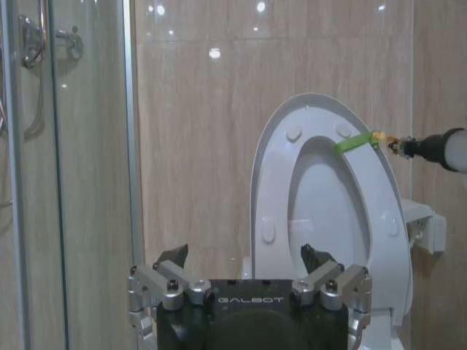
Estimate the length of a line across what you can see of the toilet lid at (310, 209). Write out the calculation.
True size ≈ 37.5 cm
Edge pixels: (250, 209), (400, 209)
Apparent size = 400 − 250 = 150 px
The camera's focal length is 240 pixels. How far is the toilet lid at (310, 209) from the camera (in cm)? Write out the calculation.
Distance = focal length × true size / apparent size = 240 × 37.5 / 150 = 60.0 cm
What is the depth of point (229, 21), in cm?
93.8
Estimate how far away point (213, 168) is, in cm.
94.4
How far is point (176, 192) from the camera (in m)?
0.948
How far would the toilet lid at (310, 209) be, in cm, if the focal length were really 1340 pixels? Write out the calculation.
Distance = focal length × true size / apparent size = 1340 × 37.5 / 150 = 335.0 cm
